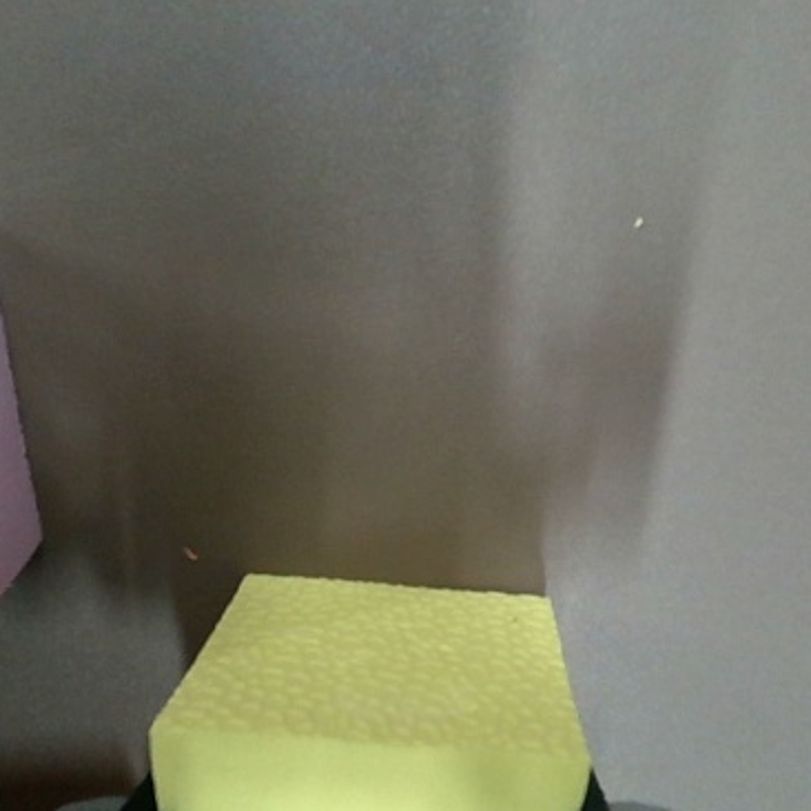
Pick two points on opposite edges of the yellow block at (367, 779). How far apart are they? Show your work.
True size ≈ 6.0 cm
Edge pixels: (154, 779), (586, 779)
Apparent size = 586 - 154 = 432 px
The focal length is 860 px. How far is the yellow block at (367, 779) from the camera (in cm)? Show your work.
Distance from the camera = focal length × true size / apparent size = 860 × 6.0 / 432 = 11.9 cm
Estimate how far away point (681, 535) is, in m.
0.17
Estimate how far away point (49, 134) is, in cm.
13.8
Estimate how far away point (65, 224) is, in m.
0.14
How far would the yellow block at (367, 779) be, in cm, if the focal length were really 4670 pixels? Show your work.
Distance from the camera = focal length × true size / apparent size = 4670 × 6.0 / 432 = 64.9 cm
